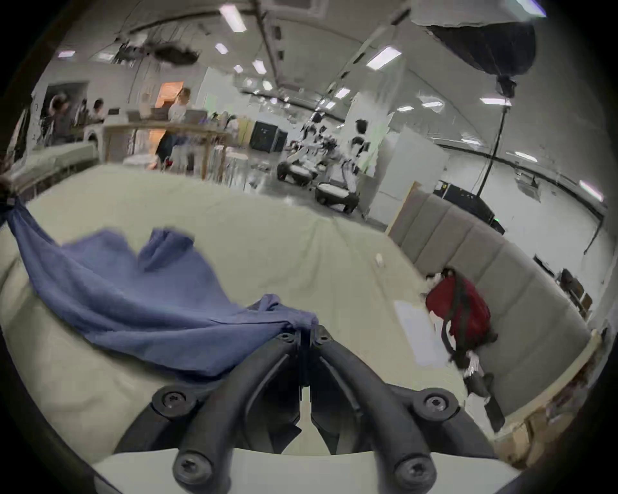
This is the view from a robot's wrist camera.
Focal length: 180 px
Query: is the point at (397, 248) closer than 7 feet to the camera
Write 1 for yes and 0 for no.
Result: 1
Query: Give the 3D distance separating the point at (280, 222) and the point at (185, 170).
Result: 8.9 feet or so.
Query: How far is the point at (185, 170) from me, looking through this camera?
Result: 7.6 feet.
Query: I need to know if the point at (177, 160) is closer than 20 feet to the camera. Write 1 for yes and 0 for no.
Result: 1
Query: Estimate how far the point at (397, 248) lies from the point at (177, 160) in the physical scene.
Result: Looks like 9.7 feet.
